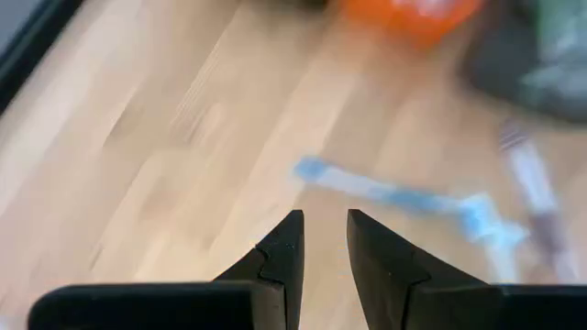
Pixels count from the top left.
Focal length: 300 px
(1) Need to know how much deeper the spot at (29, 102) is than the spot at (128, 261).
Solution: ~0.04 m
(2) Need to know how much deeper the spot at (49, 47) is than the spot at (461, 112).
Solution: ~0.04 m
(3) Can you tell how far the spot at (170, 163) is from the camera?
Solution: ~0.27 m
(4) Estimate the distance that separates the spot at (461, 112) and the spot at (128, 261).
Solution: ~0.31 m
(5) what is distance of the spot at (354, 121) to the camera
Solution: ~0.26 m
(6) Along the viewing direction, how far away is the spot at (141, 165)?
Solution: ~0.27 m
